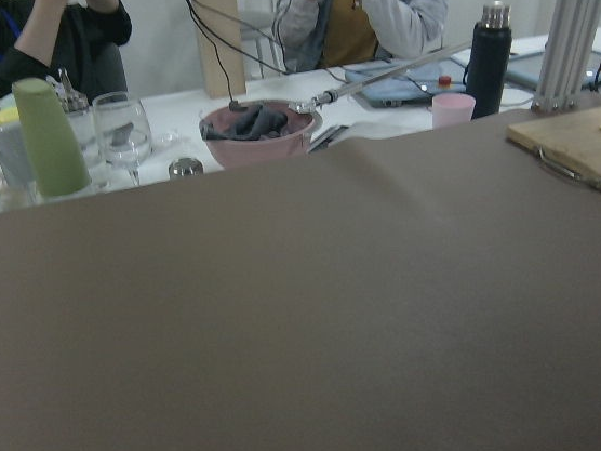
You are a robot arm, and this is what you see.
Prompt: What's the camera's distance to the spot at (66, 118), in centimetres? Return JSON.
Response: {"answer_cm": 65.6}

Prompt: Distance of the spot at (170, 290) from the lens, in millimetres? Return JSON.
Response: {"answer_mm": 483}

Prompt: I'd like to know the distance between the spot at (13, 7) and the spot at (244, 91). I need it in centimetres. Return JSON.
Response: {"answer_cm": 63.5}

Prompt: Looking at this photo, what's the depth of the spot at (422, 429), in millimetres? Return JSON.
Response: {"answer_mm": 350}

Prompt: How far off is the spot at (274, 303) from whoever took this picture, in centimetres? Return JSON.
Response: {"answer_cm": 46.1}

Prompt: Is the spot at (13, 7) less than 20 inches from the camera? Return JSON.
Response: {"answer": false}

